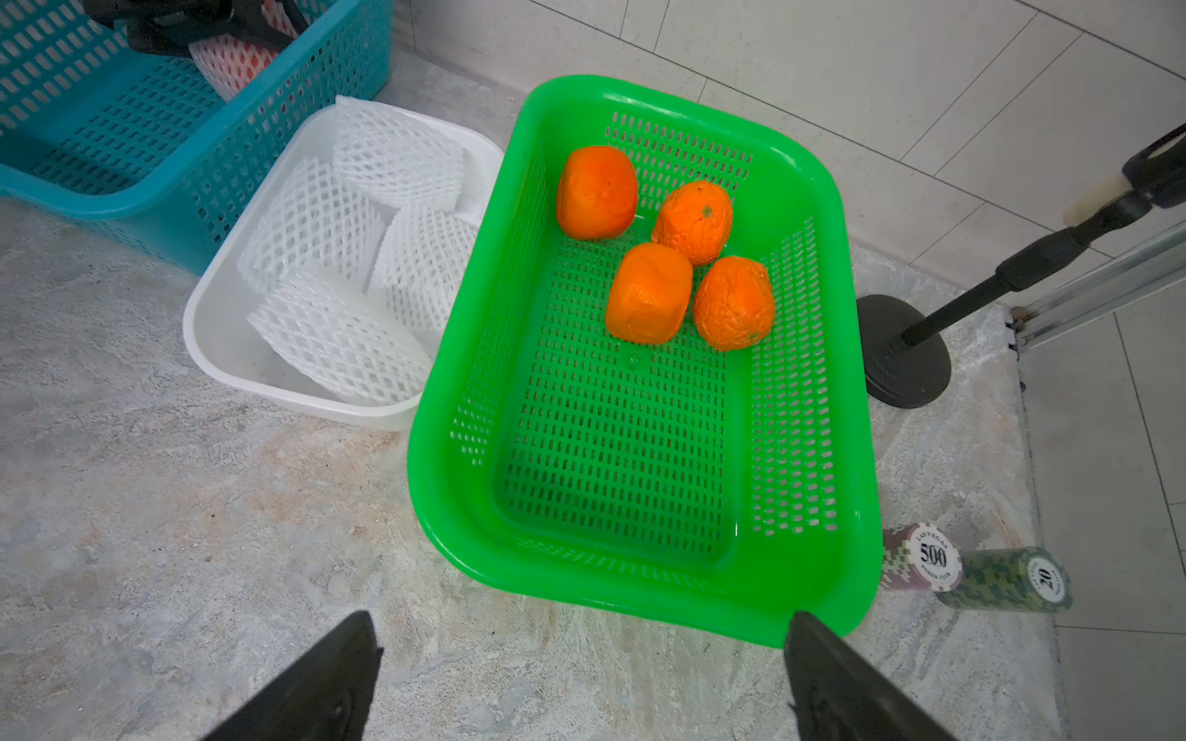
the green basket width (real)	0.27m.
depth reading for the green basket	0.33m.
